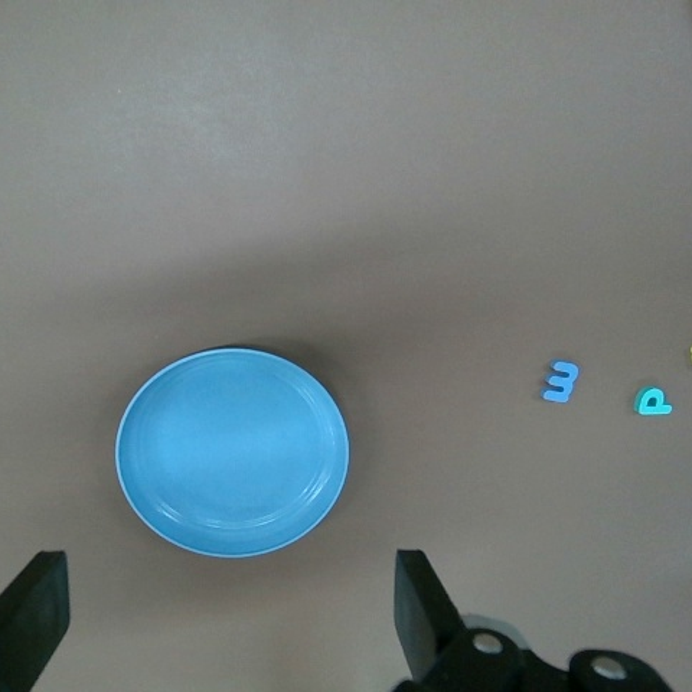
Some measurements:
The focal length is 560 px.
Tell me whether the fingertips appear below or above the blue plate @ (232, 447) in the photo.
Below.
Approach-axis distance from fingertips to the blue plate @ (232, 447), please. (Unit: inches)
12.7 in.
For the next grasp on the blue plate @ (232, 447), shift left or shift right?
Left.
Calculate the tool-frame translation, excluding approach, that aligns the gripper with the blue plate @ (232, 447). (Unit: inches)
Left by 0.8 in, down by 2.0 in.
